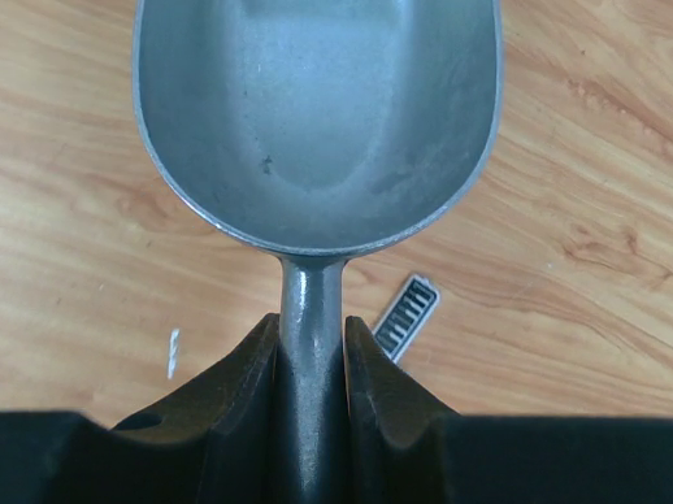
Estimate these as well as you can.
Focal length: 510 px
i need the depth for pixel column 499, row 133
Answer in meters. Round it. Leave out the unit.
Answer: 0.27
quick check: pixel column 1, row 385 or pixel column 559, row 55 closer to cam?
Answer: pixel column 1, row 385
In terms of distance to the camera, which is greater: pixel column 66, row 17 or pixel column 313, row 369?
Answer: pixel column 66, row 17
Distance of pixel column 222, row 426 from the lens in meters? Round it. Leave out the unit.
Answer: 0.07
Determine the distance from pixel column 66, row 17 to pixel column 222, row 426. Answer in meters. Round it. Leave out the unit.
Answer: 0.21
